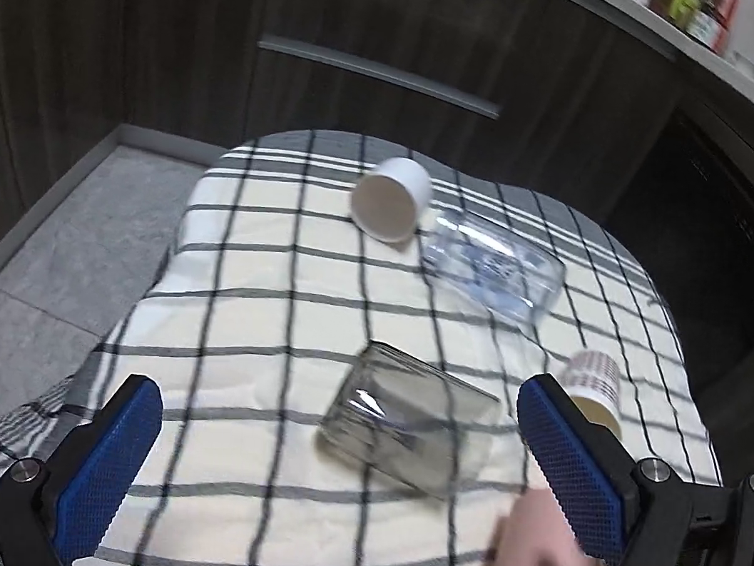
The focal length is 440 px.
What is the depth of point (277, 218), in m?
0.406
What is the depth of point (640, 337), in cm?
41.5
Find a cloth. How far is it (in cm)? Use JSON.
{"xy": [255, 564], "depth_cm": 19.5}
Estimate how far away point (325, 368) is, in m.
0.304
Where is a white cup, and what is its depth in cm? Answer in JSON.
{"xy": [389, 200], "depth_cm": 39.3}
